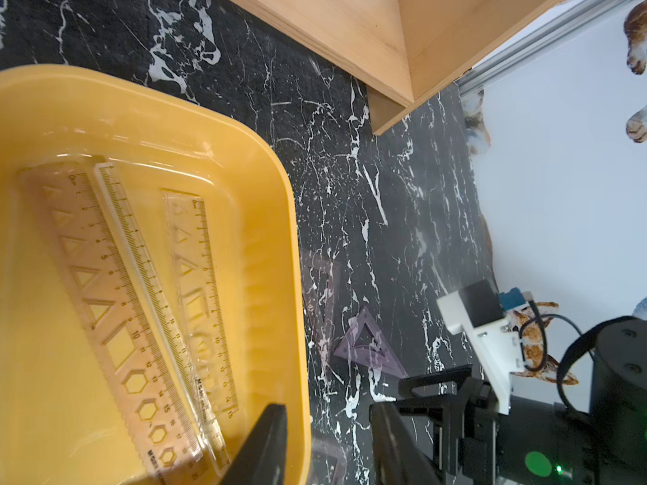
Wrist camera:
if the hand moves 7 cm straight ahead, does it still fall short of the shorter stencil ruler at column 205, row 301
yes

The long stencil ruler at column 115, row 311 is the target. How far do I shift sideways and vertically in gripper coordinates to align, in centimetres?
left by 13.5 cm, down by 3.0 cm

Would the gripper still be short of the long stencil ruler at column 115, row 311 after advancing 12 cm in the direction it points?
no

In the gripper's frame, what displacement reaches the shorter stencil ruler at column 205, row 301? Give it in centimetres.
left by 9.3 cm, down by 4.5 cm, forward by 12.0 cm

